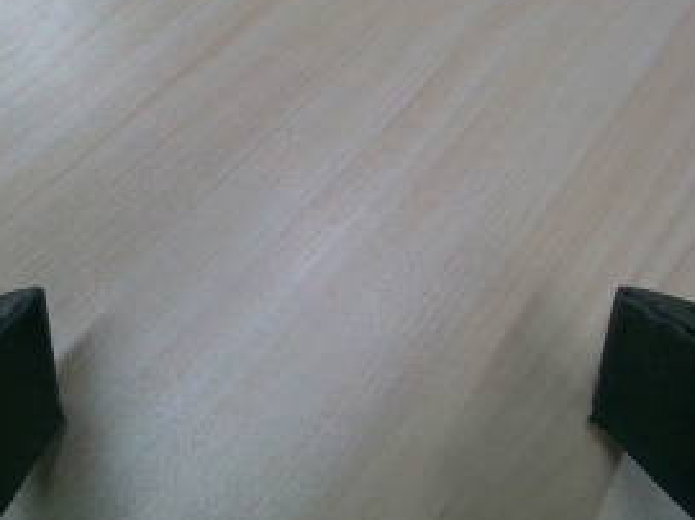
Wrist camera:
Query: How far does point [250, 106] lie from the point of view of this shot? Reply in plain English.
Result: Its depth is about 5 in.
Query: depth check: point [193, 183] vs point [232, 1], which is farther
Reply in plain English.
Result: Point [232, 1].
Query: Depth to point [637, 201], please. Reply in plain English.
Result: It's roughly 5 in from the lens.
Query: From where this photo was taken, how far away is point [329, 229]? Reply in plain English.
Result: Looks like 5 in.
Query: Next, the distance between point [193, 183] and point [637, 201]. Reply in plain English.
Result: Somewhere around 4 in.
